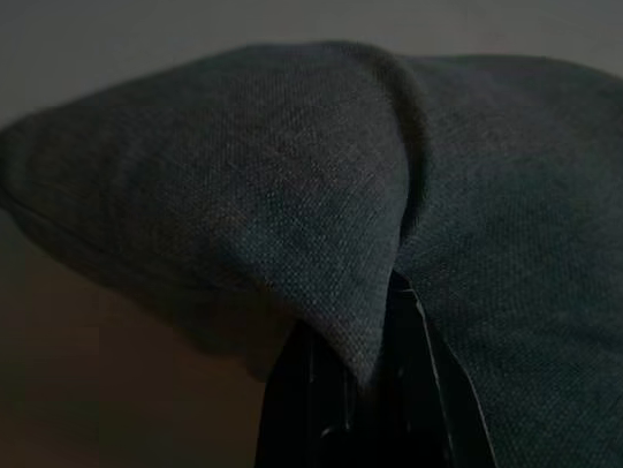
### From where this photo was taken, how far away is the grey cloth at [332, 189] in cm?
I'd say 9 cm.

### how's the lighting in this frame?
It's very dim, with the whole frame underexposed.

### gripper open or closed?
Closed, pinching the fabric

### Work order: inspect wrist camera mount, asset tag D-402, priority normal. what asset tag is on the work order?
The asset tag is D-402.

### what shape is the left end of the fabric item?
It bulges out and tapers to a rounded point on the left.

